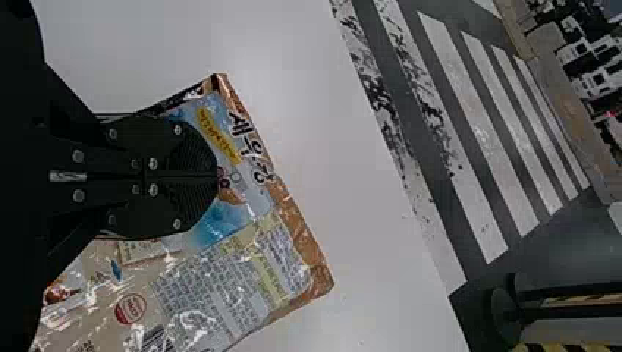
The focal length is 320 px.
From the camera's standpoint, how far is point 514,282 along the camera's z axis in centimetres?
217.1

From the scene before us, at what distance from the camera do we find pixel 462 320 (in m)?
1.705

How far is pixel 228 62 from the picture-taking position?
38.4 centimetres

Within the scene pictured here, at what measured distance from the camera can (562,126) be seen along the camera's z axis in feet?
16.902

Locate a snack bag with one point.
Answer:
(253, 267)

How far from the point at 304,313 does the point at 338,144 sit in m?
0.226

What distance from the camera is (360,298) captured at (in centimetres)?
36.9

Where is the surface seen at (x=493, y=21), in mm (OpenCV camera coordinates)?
(2792, -2414, 4965)

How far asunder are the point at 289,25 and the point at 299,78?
98 mm

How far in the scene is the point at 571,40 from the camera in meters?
6.842

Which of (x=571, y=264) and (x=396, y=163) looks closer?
(x=396, y=163)

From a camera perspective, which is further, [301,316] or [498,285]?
[498,285]

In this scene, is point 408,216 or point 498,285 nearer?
point 408,216

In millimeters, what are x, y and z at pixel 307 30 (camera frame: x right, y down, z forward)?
(-14, -231, 506)

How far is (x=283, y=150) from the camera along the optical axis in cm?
38.3

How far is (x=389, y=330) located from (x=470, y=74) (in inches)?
138.11

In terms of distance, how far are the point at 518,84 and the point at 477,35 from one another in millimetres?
1007

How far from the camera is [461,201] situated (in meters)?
2.174
